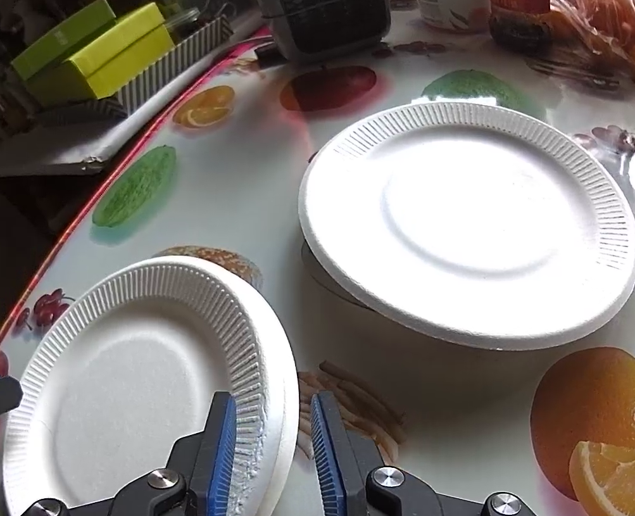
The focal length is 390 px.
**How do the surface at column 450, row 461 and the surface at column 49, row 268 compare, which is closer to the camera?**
the surface at column 450, row 461

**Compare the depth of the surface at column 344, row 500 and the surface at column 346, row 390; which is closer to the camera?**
the surface at column 344, row 500

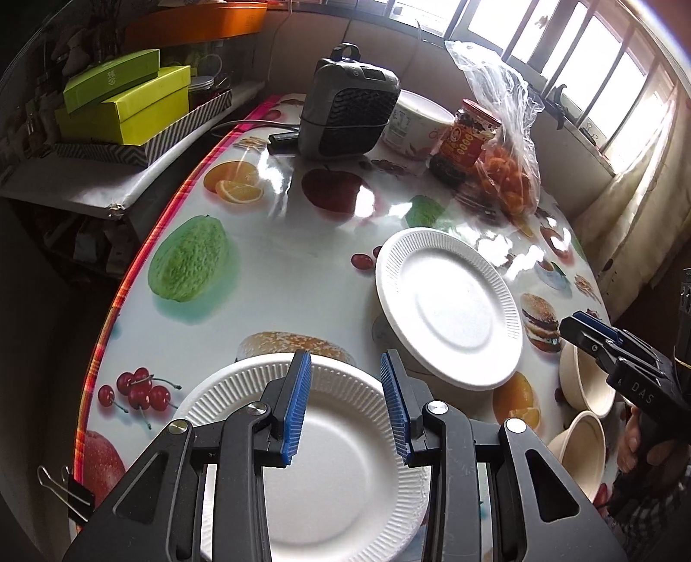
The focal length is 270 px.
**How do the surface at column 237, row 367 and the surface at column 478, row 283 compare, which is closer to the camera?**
the surface at column 237, row 367

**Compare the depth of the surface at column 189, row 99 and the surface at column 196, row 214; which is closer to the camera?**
the surface at column 196, row 214

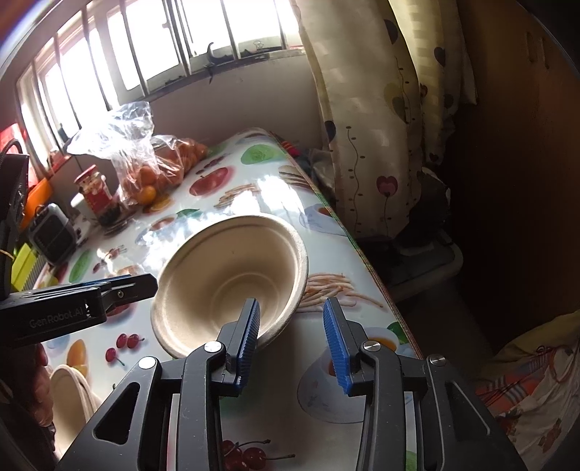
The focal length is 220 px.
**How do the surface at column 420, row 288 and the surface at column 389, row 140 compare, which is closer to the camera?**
the surface at column 389, row 140

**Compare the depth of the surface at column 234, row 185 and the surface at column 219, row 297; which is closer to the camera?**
the surface at column 219, row 297

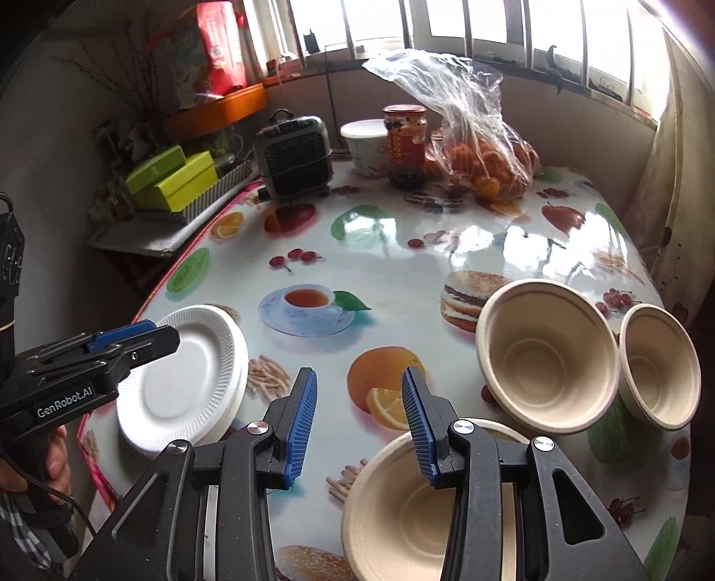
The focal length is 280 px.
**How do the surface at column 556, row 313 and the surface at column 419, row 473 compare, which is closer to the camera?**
the surface at column 419, row 473

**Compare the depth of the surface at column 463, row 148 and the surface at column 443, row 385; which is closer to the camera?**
the surface at column 443, row 385

